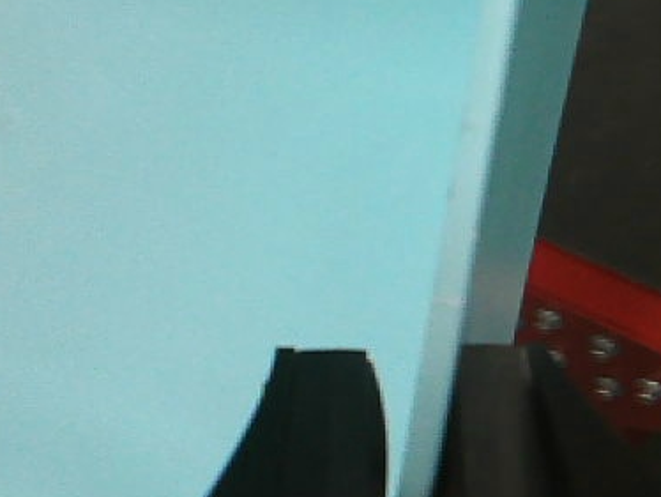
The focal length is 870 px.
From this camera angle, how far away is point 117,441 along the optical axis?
0.237 metres

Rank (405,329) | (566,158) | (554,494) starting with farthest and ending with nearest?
(566,158) → (405,329) → (554,494)

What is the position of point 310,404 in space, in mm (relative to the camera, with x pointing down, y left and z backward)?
(17, 2, -97)

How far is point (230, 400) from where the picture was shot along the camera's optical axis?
0.722 feet

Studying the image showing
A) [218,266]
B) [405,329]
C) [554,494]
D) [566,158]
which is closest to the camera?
[554,494]

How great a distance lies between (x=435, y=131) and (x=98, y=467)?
13.0 centimetres

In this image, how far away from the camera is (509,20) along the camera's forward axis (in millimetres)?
95

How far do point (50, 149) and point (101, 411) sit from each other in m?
0.070

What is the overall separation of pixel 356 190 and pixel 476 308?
0.089 metres

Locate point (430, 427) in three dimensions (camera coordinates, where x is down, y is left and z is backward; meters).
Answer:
(0.020, -0.011, -0.098)

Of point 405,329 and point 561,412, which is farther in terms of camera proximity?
point 405,329

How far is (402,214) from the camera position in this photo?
188 millimetres

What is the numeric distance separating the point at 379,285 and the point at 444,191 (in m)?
0.027

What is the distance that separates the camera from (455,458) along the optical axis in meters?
0.093

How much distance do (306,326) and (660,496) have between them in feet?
0.430

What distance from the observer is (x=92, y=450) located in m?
0.241

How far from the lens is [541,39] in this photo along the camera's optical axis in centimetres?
11.2

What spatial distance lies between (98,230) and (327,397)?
0.148 meters

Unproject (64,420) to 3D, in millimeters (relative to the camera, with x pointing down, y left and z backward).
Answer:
(45, 70, -244)

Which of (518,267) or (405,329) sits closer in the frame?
(518,267)

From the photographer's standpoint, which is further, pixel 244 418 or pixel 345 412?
pixel 244 418

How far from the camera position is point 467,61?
6.88 inches

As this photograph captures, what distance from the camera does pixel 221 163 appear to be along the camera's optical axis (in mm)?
211
